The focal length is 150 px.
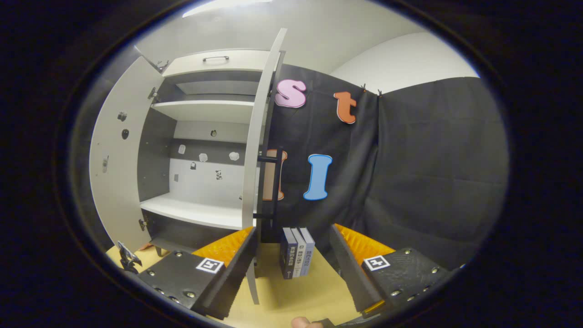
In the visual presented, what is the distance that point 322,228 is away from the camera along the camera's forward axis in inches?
39.82

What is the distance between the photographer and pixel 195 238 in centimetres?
63.6

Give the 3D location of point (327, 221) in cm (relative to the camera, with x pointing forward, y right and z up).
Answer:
(100.8, 26.9, -45.8)

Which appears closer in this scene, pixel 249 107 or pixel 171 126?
pixel 249 107

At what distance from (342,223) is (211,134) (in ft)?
3.731

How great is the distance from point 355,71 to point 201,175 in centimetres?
205.0

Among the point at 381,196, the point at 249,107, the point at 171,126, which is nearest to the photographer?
the point at 249,107

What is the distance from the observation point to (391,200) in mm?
777

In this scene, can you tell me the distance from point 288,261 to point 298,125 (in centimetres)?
90.7

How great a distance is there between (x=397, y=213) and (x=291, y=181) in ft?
2.467

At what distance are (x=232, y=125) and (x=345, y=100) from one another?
2.631 ft

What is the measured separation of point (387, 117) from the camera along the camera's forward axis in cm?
84.2

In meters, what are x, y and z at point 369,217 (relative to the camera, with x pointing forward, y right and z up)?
(0.918, 0.578, -0.422)

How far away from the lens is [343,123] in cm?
93.5

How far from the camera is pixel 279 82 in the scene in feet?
2.738

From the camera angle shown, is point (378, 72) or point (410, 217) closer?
point (410, 217)

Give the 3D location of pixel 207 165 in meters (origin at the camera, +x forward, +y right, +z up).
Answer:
(0.677, -0.444, 0.015)

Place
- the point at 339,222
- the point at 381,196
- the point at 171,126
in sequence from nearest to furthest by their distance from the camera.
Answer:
1. the point at 171,126
2. the point at 381,196
3. the point at 339,222

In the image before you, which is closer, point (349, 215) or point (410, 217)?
point (410, 217)

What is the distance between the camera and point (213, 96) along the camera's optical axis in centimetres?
65.3

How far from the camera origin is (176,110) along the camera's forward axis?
0.428m

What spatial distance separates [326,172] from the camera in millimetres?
956

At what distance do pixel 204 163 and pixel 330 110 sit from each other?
0.885 m
